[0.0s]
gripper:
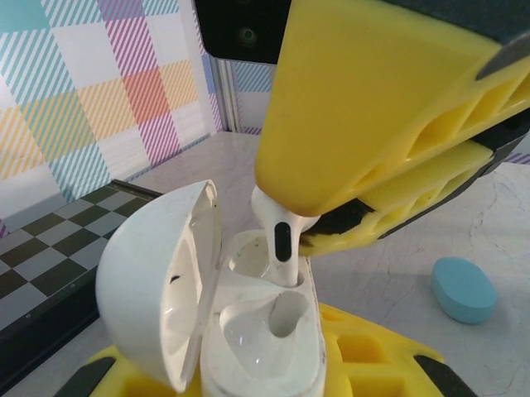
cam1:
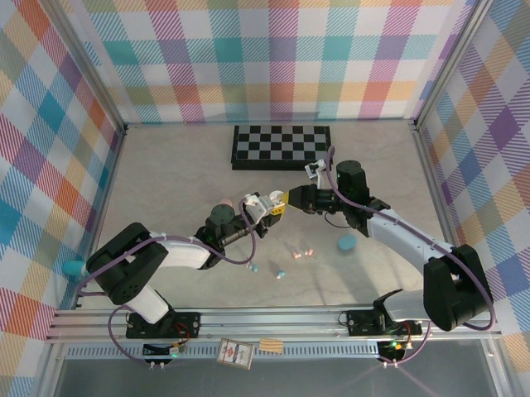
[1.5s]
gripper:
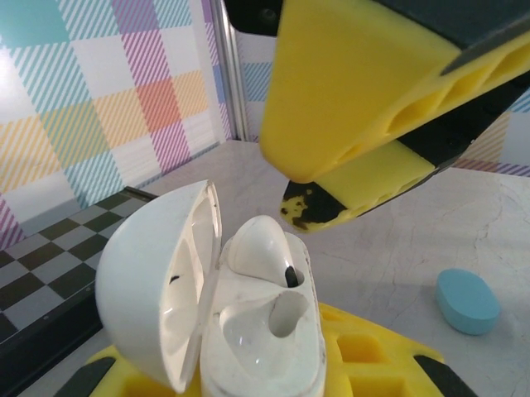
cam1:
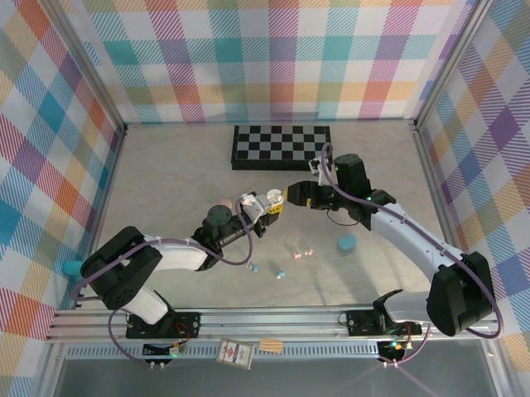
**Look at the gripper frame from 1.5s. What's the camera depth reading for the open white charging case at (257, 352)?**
Approximately 5.3 centimetres

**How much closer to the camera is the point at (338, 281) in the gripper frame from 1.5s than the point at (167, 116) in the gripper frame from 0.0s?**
33.0 centimetres

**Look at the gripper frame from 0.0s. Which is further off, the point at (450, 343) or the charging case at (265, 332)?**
The point at (450, 343)

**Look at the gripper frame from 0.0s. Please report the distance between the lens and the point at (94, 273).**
Approximately 31.2 centimetres

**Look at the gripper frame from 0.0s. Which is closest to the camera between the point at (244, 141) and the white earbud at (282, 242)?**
The white earbud at (282, 242)

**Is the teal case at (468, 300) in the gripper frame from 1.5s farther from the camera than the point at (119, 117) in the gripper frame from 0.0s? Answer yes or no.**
No

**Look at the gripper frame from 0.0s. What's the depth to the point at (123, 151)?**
Approximately 60.3 centimetres

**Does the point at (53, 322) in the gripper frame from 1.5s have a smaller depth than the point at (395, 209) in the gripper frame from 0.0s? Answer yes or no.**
No

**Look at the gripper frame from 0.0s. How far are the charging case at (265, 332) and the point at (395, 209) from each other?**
Approximately 4.5 centimetres

